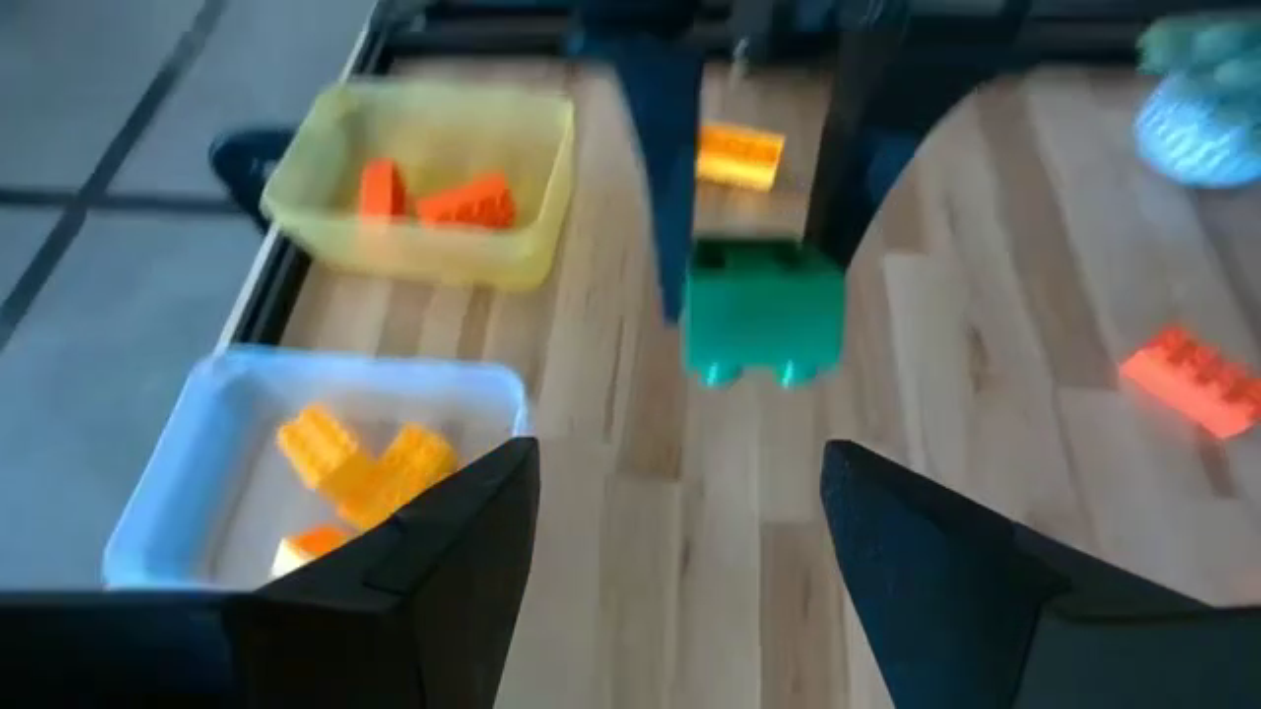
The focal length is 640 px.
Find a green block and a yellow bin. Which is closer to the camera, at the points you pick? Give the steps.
Green block: at (763, 298), depth ≈ 15.4 cm
Yellow bin: at (458, 130), depth ≈ 49.5 cm
Depths: 15.4 < 49.5
Answer: green block
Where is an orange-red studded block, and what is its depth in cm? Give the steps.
Position in the image: (1175, 367)
Opposite edges: (1178, 409), (1215, 353)
Apparent span = √((1215 - 1178)² + (409 - 353)²) = 67 px
Physical span ≈ 3.7 cm
Depth = focal length · physical span / apparent span = 640 · 3.7 / 67 = 35.3 cm
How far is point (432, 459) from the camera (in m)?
0.360
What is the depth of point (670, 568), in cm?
34.9
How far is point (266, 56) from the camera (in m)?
1.985
